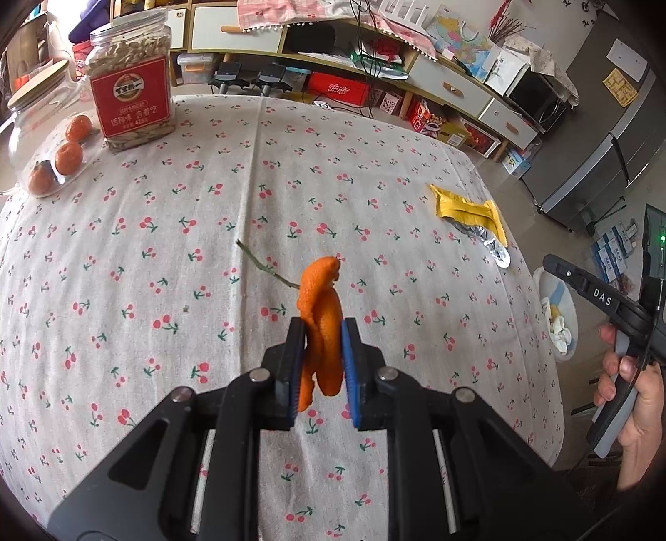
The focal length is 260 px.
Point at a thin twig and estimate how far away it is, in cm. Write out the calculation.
Position in the image: (260, 265)
Endpoints: (238, 246), (294, 288)
Size in pixels = √((294 - 238)² + (288 - 246)²) = 70 px
Physical size ≈ 5.3 cm
Depth = focal length × physical size / size in pixels = 260 × 5.3 / 70 = 19.7 cm
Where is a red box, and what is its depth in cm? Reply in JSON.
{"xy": [352, 93], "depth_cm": 98.3}
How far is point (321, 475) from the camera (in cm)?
12.6
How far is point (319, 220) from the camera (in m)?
0.227
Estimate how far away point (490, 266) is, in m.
0.269
